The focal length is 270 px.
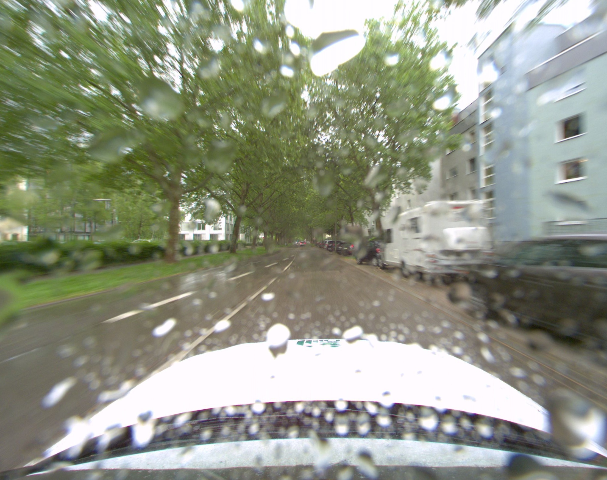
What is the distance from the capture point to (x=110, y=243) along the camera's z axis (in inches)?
780

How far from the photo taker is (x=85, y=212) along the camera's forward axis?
34.6 meters

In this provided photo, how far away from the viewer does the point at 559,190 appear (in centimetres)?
1707

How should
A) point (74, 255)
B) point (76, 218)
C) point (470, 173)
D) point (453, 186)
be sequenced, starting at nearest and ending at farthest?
point (74, 255)
point (470, 173)
point (453, 186)
point (76, 218)

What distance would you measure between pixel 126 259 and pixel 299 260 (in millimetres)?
13064

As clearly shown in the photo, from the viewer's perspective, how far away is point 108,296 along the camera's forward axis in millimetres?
10068

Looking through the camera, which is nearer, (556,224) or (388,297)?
(388,297)

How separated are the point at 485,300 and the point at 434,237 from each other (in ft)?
13.0

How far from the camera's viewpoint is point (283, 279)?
439 inches

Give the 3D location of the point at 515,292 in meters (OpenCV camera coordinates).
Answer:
(3.36, 0.82, 4.07)

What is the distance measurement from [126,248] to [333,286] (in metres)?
17.9

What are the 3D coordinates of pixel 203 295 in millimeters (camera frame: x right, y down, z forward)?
(-3025, 1677, 8304)

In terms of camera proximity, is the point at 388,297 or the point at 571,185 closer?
the point at 388,297

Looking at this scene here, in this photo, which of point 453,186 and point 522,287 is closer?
point 522,287

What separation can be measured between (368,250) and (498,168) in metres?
13.8

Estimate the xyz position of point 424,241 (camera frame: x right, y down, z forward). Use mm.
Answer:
(3991, 46, 8573)

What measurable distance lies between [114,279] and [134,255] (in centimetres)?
1070

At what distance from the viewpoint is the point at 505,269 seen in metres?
4.30

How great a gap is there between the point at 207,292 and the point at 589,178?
22.5 meters

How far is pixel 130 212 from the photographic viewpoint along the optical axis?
4555cm

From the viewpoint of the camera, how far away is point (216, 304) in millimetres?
6837

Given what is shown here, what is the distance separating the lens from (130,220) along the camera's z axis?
150 ft

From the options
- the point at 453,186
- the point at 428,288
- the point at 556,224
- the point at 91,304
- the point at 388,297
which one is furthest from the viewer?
the point at 453,186
